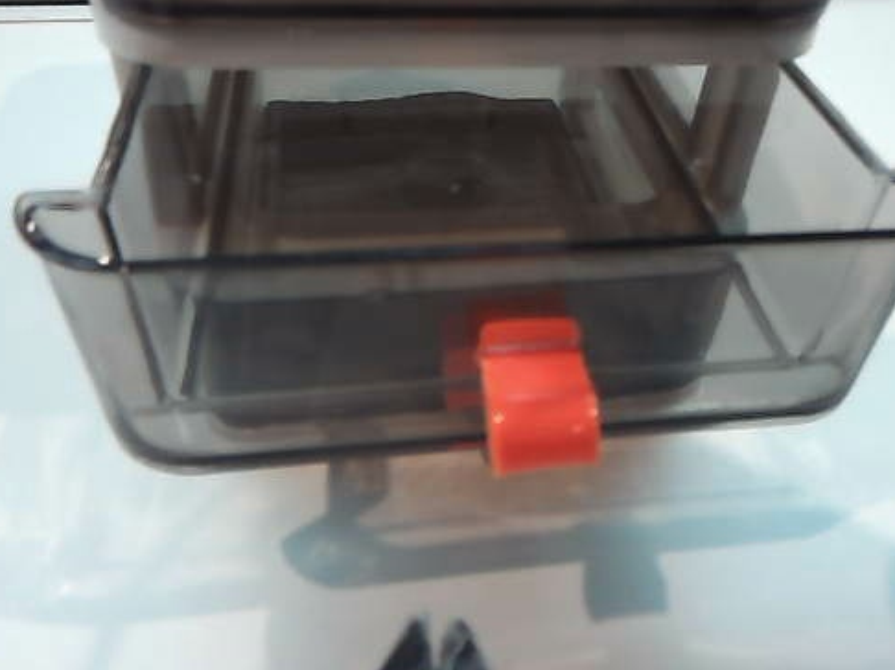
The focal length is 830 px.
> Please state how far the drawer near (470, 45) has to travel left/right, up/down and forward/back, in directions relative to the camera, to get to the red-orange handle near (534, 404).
Right 1.1 cm; down 5.9 cm; back 2.4 cm.
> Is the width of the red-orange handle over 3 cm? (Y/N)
N.
